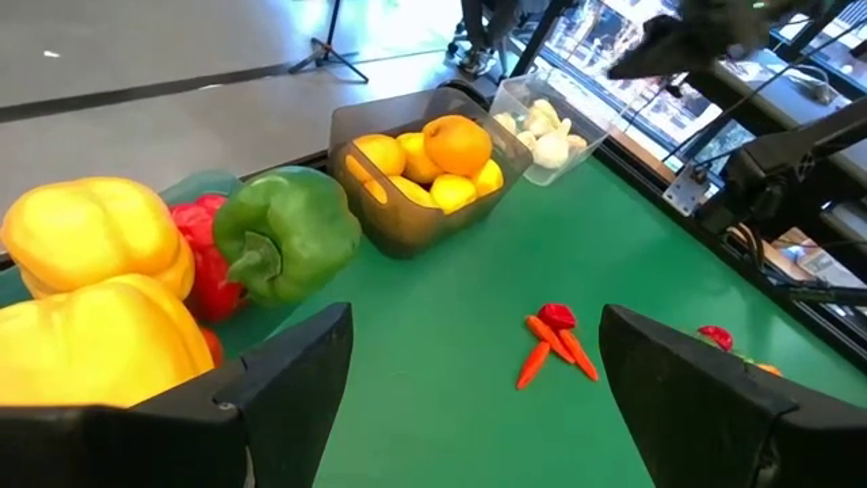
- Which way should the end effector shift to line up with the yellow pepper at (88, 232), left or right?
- Pretty sure it's left.
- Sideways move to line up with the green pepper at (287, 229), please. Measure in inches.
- Just about 3.5 in left.
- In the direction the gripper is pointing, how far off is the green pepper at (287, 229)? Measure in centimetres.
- Approximately 12.5 cm.
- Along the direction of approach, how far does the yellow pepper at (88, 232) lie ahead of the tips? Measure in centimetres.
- 9.4 cm from the fingertips.
